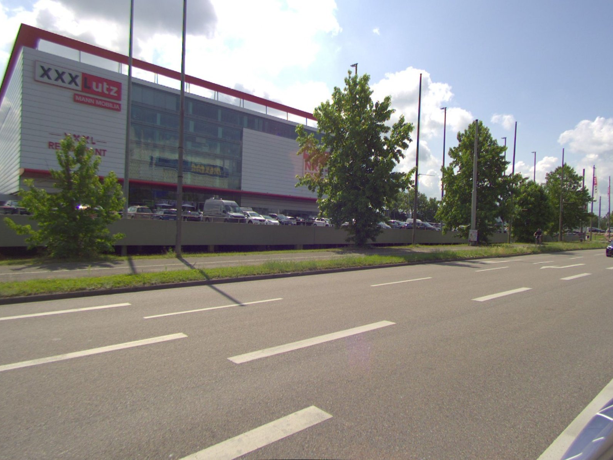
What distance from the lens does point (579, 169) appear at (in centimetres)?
4912

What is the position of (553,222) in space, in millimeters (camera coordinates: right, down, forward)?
(31612, -890, 49038)

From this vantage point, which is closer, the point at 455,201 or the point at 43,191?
the point at 43,191

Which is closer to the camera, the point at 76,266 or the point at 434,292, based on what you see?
the point at 434,292

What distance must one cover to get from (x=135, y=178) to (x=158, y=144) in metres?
7.61

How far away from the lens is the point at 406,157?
22.6 meters

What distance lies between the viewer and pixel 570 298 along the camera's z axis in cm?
842

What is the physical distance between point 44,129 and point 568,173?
76997 mm

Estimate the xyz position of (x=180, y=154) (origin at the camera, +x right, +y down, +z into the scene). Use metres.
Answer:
(-4.93, -2.82, 14.76)

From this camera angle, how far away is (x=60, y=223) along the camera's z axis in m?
12.2

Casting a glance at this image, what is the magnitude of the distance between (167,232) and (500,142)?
26.8 meters

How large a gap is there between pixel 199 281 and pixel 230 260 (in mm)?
4370

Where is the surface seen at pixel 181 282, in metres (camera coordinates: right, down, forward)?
(-3.14, 1.27, 9.56)

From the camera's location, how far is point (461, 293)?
889cm

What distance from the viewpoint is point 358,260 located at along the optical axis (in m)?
14.7

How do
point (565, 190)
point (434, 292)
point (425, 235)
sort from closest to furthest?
point (434, 292) < point (425, 235) < point (565, 190)

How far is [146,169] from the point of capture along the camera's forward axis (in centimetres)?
7089

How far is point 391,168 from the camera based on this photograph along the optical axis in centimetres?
1967

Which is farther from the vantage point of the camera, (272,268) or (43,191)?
(43,191)

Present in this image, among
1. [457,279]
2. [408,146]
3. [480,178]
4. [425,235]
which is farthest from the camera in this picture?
[425,235]

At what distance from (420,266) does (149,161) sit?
67.0 meters

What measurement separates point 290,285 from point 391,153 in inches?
462

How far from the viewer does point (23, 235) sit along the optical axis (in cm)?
1586
